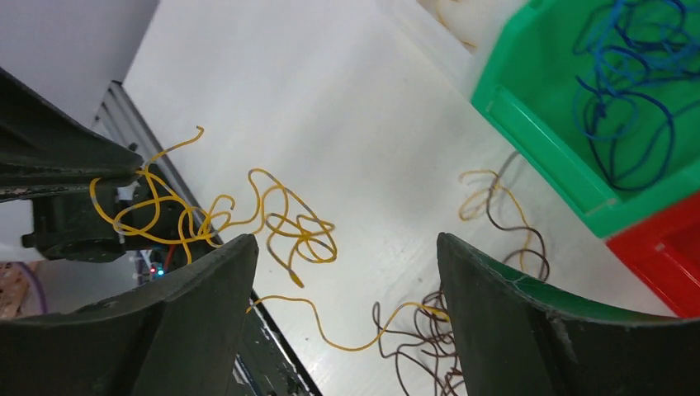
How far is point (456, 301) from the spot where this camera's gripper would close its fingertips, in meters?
0.051

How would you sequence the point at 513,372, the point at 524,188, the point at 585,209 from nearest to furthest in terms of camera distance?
1. the point at 513,372
2. the point at 585,209
3. the point at 524,188

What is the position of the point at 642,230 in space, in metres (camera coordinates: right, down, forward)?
(0.149, 0.016, 0.179)

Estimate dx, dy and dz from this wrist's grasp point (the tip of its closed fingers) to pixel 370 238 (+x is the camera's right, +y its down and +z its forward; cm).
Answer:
(2.1, 1.8, 16.9)

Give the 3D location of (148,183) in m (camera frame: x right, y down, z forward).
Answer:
(-0.274, -0.022, 0.488)

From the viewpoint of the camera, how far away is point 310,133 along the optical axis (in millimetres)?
363

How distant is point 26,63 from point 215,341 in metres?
0.652

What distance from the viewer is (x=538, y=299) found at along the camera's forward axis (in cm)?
7.8

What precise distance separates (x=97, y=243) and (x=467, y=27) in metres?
0.407

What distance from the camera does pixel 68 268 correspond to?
2.110ft

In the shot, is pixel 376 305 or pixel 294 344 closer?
pixel 376 305

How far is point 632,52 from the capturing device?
21.6 cm

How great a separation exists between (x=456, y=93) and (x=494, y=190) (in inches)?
3.32

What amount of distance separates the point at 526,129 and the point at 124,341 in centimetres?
22.7

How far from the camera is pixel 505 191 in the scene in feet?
0.857

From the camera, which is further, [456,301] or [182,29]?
[182,29]

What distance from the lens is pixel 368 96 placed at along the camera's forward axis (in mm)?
329

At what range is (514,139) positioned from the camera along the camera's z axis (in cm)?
23.0

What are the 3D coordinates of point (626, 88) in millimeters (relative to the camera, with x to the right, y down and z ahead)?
(175, -70, 222)

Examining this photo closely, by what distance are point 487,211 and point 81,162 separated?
0.249 metres

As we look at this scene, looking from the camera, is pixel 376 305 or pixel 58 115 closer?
pixel 58 115

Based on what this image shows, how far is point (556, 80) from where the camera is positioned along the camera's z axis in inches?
9.49

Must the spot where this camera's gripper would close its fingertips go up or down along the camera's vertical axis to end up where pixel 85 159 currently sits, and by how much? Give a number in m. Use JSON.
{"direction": "up", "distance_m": 0.034}

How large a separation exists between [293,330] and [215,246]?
145 mm

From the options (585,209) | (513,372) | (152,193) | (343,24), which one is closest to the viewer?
(513,372)

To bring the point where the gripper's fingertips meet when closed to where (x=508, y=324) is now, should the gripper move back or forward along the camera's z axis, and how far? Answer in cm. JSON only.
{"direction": "back", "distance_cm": 6.7}

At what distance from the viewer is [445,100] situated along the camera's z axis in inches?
11.41
